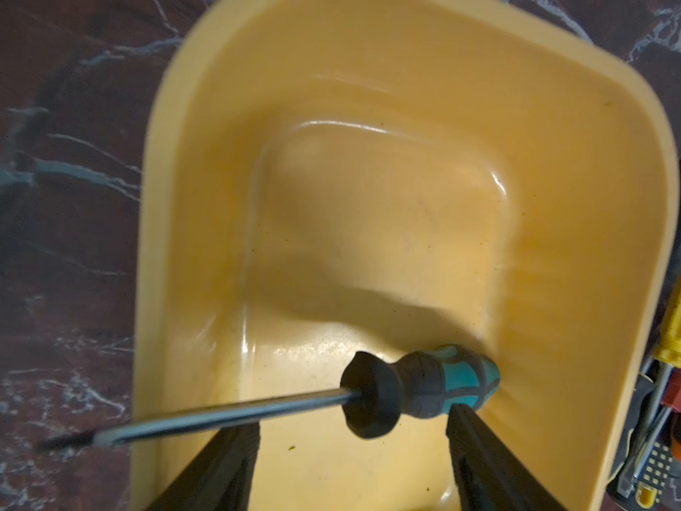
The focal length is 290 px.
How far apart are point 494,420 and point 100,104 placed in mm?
233

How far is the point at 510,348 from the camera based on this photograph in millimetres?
156

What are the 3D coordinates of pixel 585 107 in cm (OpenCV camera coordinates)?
(8.5, -4.8, 9.5)

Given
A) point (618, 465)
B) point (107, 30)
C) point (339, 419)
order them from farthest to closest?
point (618, 465) → point (339, 419) → point (107, 30)

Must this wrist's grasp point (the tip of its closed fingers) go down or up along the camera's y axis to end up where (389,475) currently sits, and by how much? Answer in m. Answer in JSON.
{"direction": "down", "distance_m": 0.068}

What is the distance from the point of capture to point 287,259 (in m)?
0.128

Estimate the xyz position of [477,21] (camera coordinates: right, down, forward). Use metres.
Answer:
(0.034, -0.054, 0.069)

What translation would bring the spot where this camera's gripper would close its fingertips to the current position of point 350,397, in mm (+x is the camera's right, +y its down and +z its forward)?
(-1, -6, 0)

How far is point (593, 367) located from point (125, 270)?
201mm

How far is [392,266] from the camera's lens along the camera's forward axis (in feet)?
0.463

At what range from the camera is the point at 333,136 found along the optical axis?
124 mm

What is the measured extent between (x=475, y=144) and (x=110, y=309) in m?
0.174

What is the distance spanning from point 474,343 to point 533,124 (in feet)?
0.359

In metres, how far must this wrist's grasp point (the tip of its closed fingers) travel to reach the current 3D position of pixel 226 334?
0.061

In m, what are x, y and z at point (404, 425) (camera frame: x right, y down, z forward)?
(0.036, 0.090, 0.160)

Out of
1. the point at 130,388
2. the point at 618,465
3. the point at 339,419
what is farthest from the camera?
the point at 618,465

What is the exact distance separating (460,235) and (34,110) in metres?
0.179

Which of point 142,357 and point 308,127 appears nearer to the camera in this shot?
point 142,357

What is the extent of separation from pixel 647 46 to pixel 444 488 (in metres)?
0.279

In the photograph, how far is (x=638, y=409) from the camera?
189 millimetres

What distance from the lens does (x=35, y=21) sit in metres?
0.101

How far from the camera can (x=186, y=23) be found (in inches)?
4.33

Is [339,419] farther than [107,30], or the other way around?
[339,419]

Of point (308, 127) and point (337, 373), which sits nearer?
point (308, 127)

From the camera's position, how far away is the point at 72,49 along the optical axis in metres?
0.104

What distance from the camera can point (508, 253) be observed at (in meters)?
0.154

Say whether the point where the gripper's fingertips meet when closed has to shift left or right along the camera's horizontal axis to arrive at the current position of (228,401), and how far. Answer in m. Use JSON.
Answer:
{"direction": "left", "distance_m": 0.053}
